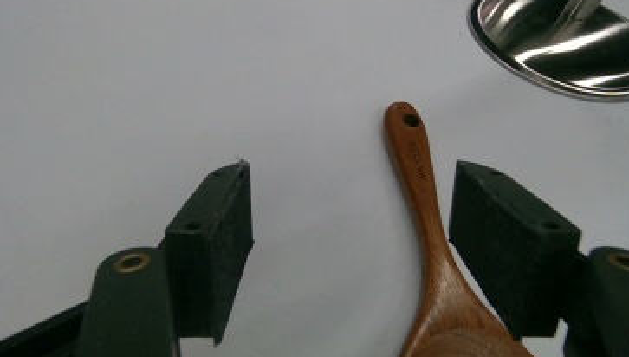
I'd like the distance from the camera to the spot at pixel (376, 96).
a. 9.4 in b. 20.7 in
a
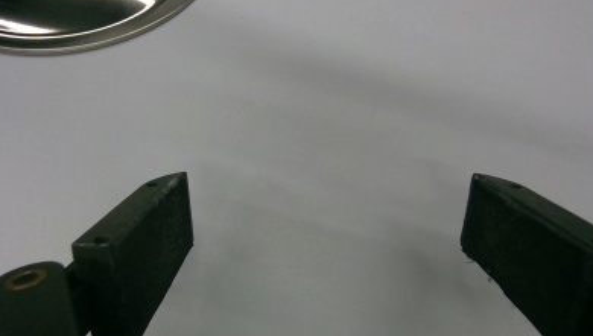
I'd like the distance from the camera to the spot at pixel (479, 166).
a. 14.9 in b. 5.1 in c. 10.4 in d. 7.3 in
b
